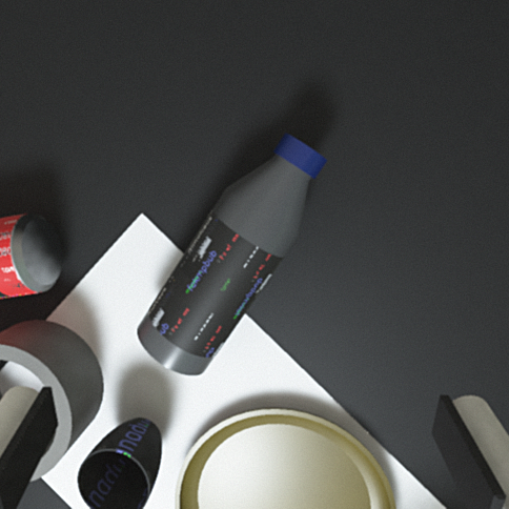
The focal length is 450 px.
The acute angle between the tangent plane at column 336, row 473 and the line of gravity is 90°.
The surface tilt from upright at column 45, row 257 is 0°.
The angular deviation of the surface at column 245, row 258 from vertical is 75°.
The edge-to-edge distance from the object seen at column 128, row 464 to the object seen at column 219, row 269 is 0.06 m.
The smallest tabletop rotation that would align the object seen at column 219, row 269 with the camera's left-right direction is 56°.
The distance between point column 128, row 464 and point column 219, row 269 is 0.18 m.
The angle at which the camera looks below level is 78°.
